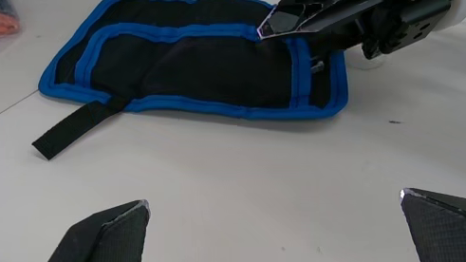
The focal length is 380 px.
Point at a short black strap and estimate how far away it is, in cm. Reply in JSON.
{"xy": [93, 113], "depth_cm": 25.1}
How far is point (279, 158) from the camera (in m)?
0.23
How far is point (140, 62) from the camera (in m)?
0.28
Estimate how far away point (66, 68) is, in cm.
28.0
